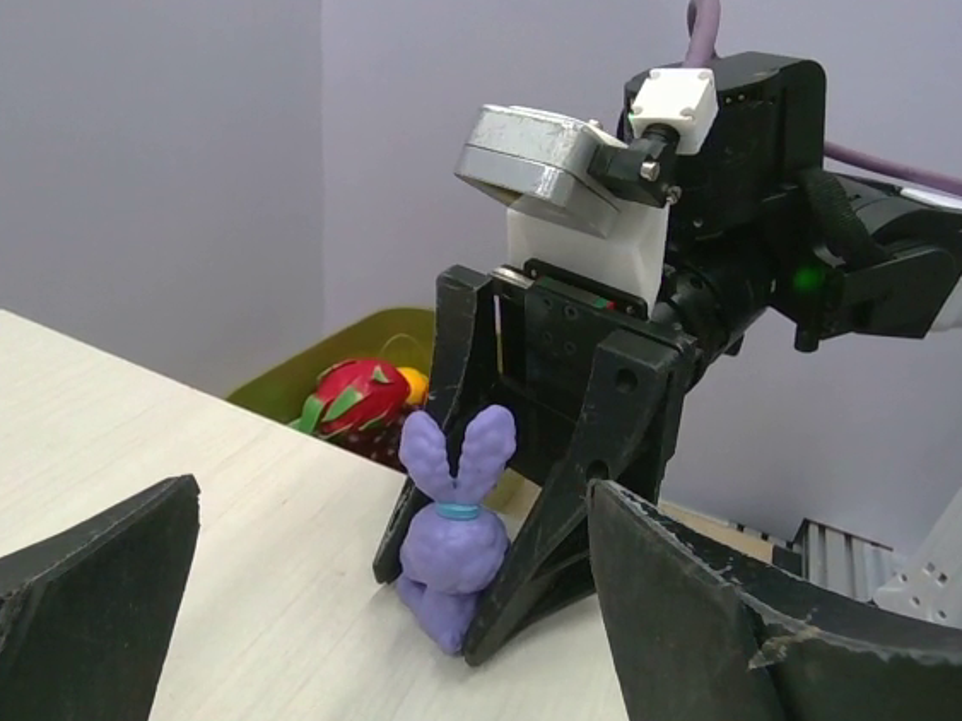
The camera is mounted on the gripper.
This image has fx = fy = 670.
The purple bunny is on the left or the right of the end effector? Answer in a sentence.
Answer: With the gripper as reference, the purple bunny sits to the right.
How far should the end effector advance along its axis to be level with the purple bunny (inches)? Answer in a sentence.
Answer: The forward offset of the purple bunny from the gripper's fingertips along the gripper's pointing direction is 1 inch.
